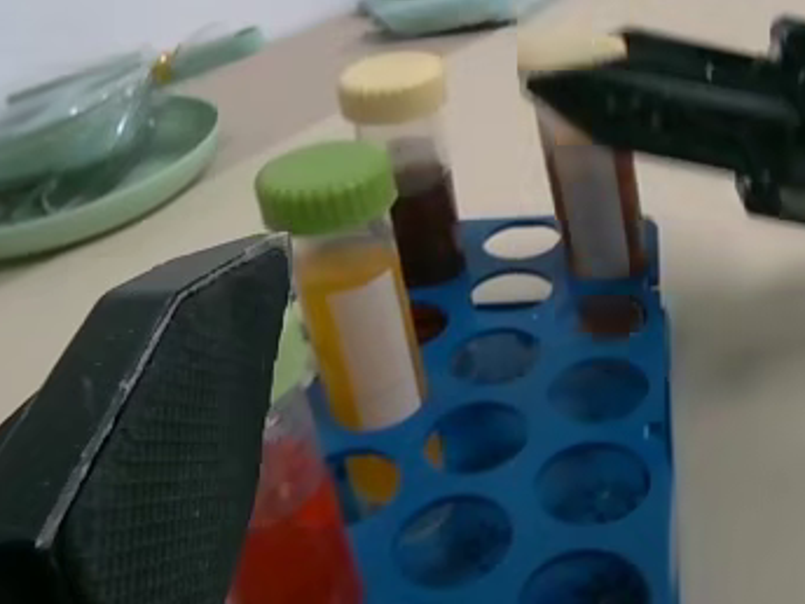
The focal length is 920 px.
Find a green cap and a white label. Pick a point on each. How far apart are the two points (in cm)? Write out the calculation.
Green cap: at (321, 188), depth ≈ 21.4 cm
White label: at (368, 312), depth ≈ 23.3 cm
Gap in the image plane ≈ 3.2 cm
Depth gap = 23.3 − 21.4 = 1.9 cm
Distance = √(gap in the image plane² + depth gap²) = √(3.2² + 1.9²) = 3.7 cm
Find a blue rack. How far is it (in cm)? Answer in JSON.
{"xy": [520, 567], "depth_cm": 20.0}
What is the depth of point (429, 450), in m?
0.244
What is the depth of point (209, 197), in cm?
52.2
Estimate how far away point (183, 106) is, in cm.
57.8
